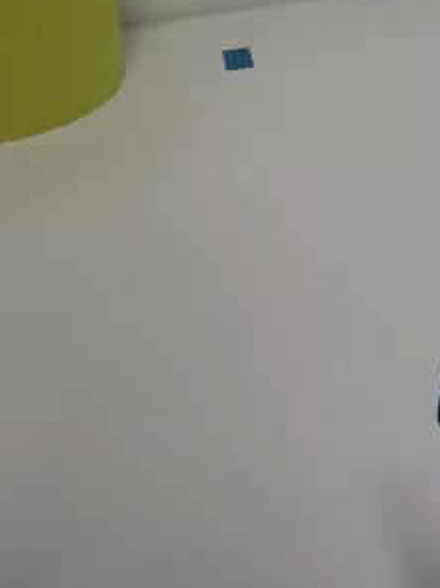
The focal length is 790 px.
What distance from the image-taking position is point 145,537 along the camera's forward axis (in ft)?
0.785

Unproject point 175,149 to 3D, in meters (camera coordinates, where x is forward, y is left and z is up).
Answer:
(0.426, 0.025, 0.080)

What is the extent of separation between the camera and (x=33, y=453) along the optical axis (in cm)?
26.7

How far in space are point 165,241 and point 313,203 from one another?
7.2 centimetres

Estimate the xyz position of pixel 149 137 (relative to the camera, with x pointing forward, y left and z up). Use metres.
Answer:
(0.440, 0.040, 0.090)

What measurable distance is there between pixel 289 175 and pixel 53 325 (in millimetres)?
144

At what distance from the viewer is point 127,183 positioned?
0.401 m

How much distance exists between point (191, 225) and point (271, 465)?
141 mm

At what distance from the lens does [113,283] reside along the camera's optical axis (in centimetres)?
33.6

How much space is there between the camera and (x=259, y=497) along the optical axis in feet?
0.811

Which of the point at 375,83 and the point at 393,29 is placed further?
the point at 393,29

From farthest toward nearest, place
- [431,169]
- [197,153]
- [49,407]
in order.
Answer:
[197,153]
[431,169]
[49,407]

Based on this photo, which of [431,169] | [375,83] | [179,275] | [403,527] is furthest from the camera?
[375,83]

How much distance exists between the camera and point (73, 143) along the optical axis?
444mm

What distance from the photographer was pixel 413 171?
0.382 meters

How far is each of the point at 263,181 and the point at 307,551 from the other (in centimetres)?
20.2

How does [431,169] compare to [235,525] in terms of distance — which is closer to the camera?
[235,525]

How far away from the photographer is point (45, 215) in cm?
38.4

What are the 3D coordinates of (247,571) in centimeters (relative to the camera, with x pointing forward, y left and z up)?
(22.9, -0.7, -7.4)

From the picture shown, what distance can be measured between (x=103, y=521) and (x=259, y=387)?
7.1 cm

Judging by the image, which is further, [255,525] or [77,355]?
[77,355]

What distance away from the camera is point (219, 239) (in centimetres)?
35.4

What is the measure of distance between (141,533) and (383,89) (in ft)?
1.024
